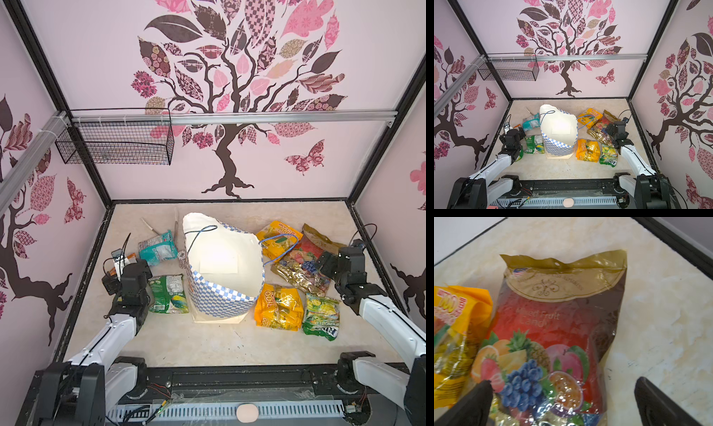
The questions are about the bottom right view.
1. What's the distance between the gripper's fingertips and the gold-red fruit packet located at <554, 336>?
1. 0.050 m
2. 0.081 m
2
